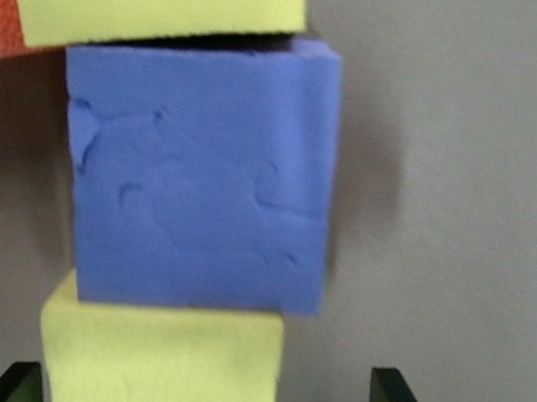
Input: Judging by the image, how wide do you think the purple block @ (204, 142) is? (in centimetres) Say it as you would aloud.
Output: six centimetres
